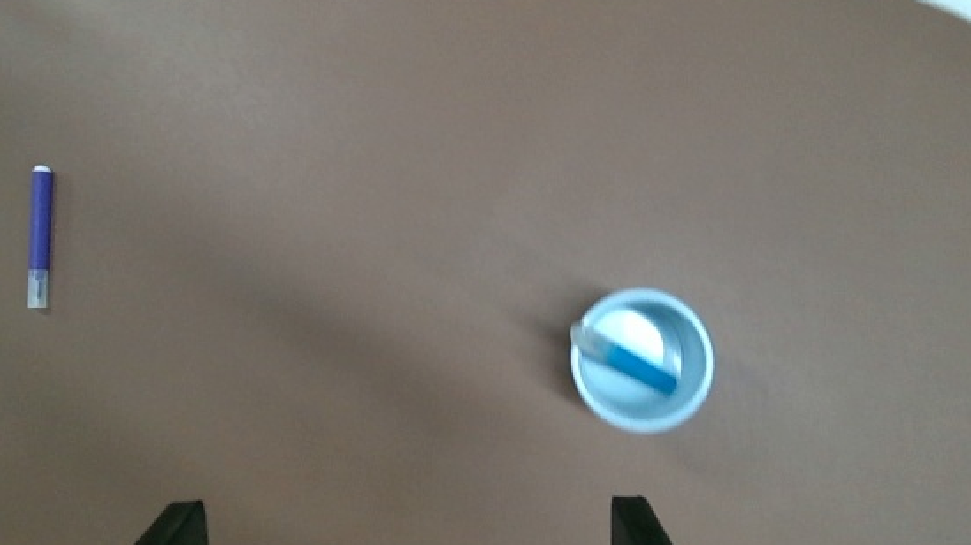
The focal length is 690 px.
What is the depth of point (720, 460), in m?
0.513
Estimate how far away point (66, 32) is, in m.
0.644
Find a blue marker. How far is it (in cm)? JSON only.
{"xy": [39, 177], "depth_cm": 62.2}
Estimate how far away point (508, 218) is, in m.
0.559
